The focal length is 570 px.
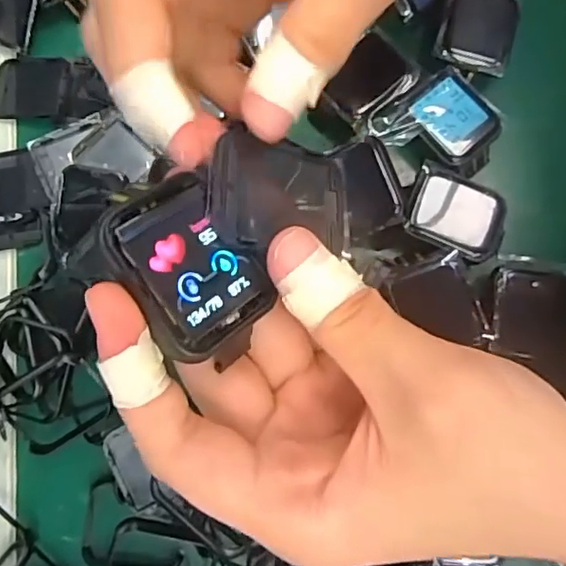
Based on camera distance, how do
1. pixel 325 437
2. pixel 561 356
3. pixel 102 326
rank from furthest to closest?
pixel 561 356
pixel 325 437
pixel 102 326

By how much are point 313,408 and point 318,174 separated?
0.066m

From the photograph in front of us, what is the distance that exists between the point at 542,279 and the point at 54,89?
0.810 feet

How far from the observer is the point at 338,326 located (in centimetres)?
14.0

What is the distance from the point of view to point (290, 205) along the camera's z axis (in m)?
0.159

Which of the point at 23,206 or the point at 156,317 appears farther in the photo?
the point at 23,206

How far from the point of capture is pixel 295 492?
137 mm

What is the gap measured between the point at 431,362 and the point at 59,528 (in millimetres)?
201

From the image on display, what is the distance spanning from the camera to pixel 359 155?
0.258 m

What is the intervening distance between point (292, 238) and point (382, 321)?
3.0 cm

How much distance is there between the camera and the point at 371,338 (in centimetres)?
13.6

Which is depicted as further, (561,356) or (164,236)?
(561,356)

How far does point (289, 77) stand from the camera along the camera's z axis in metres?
0.146

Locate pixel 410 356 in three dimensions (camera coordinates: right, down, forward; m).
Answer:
(0.028, 0.016, 0.132)

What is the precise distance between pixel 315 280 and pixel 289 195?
0.029 m

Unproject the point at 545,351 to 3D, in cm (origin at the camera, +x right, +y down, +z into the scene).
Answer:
(11.2, 2.8, 25.6)

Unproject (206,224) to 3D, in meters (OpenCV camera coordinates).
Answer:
(-0.020, -0.016, 0.146)

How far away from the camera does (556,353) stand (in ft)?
0.842

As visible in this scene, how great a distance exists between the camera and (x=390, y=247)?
0.276m

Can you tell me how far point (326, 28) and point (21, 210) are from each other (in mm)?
186

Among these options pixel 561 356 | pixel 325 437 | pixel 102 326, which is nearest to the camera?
pixel 102 326

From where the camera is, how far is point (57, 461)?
256 mm

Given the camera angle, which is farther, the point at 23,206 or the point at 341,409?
the point at 23,206
